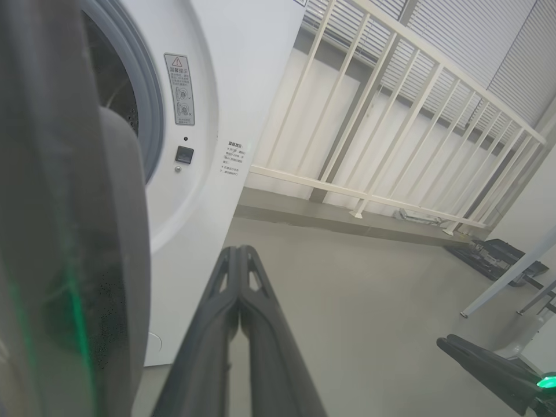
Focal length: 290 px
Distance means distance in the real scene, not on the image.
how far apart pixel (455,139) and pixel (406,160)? about 1.1 feet
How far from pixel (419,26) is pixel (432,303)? about 4.2 feet
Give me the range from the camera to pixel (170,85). about 1.0 feet
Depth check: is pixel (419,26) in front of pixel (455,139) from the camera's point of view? yes
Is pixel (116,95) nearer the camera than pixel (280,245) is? yes
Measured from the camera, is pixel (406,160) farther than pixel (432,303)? yes
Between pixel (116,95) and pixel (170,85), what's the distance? about 0.2 feet
